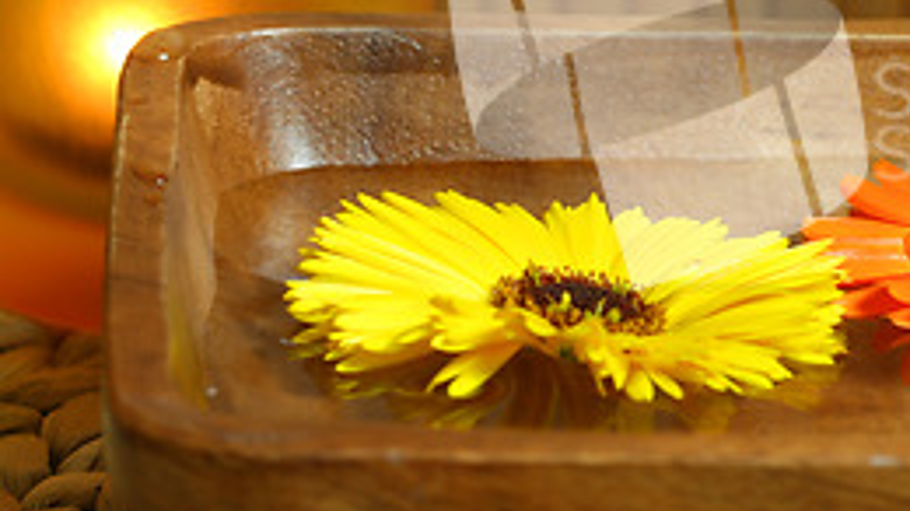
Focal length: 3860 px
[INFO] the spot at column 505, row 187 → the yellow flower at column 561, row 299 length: 1.7 in
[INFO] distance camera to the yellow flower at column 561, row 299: 16.5 in
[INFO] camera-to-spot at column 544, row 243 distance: 17.2 in
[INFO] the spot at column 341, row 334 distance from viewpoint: 16.2 in
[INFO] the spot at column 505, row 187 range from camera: 18.1 in
